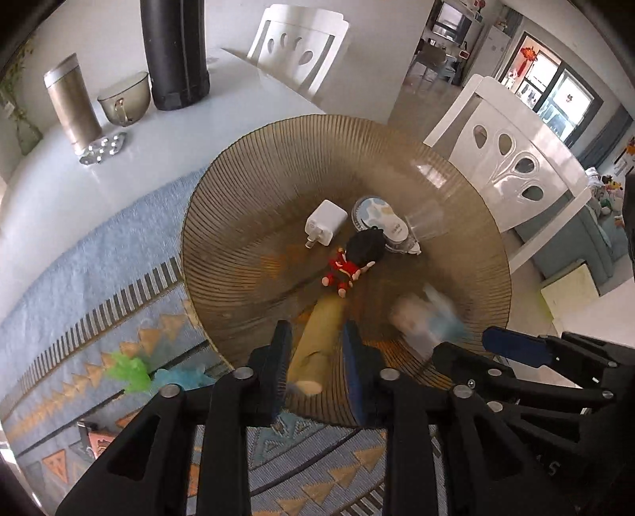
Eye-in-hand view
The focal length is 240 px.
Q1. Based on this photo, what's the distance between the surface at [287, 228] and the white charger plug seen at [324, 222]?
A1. 39 mm

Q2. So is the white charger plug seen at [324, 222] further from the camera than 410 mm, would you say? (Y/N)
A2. N

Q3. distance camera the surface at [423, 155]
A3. 220 mm

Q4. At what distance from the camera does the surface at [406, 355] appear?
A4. 179 mm

